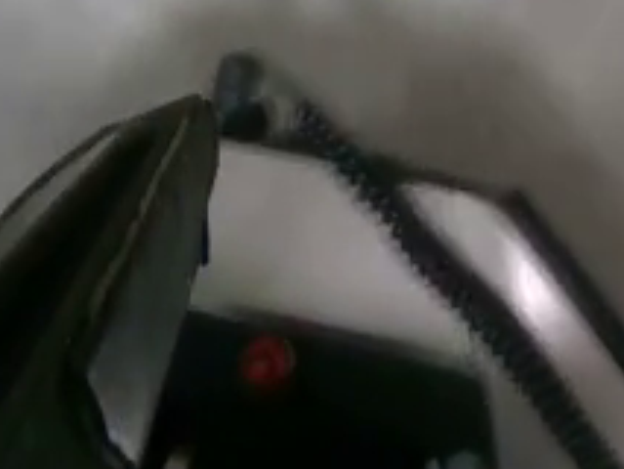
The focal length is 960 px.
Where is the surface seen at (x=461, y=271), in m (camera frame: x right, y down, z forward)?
(0.078, 0.019, 0.498)

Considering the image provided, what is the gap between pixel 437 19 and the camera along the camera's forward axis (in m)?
0.74

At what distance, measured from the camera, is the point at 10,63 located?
91.0cm

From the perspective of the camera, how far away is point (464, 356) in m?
0.51

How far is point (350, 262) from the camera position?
526 millimetres

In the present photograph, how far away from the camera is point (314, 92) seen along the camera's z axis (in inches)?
31.07

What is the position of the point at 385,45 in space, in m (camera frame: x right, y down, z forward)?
(0.059, -0.150, 0.760)

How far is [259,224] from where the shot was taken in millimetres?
545

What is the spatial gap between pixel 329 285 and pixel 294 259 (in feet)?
0.08

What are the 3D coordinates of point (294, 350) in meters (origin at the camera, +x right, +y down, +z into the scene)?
(-0.006, 0.062, 0.547)

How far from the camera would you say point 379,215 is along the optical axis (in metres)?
0.51

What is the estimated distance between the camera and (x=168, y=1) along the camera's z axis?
2.742 feet

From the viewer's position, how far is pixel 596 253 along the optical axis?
71.4 centimetres
